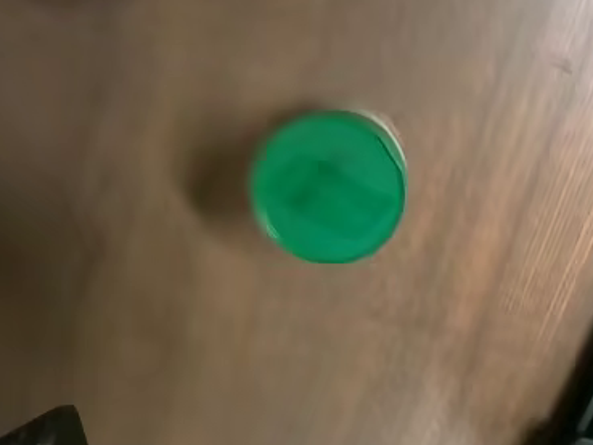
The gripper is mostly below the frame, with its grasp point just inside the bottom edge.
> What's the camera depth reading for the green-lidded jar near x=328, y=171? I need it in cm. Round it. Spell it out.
Twenty-two centimetres.
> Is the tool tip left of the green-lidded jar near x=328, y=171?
No.
